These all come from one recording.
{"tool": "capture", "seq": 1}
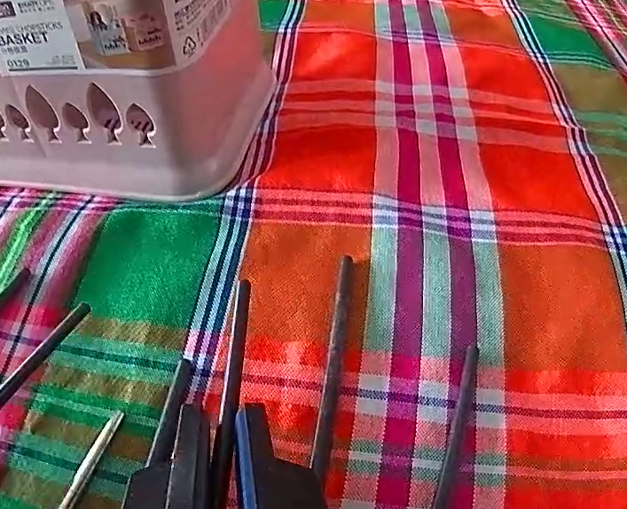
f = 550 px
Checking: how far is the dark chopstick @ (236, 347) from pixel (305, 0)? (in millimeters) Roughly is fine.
240
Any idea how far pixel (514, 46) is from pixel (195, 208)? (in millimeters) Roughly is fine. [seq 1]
202
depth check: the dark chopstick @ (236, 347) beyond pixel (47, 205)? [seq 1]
no
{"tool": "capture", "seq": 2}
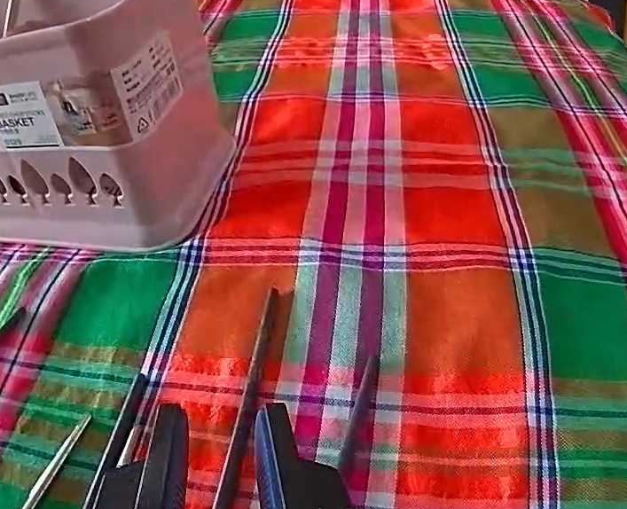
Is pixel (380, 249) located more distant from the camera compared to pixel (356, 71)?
no
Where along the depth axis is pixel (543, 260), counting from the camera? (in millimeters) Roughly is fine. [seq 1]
174
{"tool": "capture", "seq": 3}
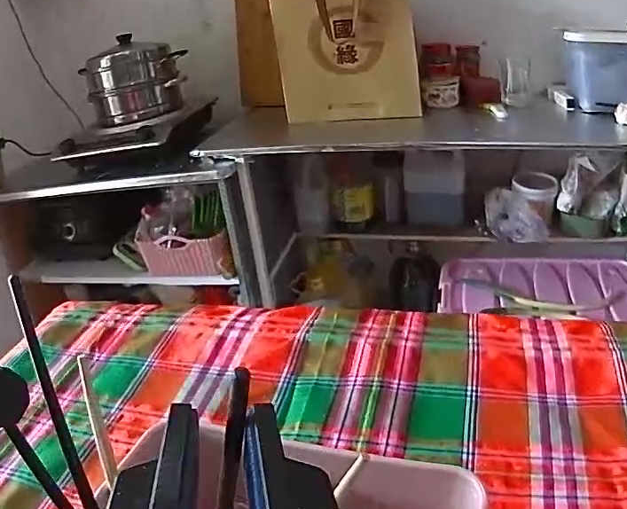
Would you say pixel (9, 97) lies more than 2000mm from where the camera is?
no
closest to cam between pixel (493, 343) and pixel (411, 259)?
pixel (493, 343)
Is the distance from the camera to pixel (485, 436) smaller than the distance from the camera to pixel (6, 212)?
yes
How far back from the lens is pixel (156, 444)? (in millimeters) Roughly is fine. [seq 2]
97
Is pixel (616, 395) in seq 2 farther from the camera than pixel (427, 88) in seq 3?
no
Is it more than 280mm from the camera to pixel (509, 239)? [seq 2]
no
